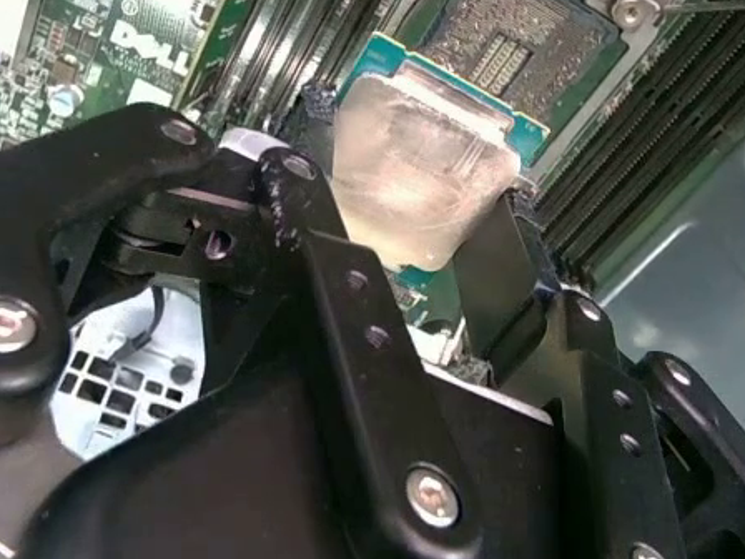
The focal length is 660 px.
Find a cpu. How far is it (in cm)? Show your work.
Pixel: (421, 158)
Edges: (333, 118), (485, 208)
Span in pixels = √((485 - 333)² + (208 - 118)²) = 177 px
True span ≈ 4.0 cm
Depth = focal length × true span / span in pixels = 660 × 4.0 / 177 = 14.9 cm
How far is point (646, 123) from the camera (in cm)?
22.1
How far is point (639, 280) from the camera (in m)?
0.251
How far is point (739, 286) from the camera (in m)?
0.207
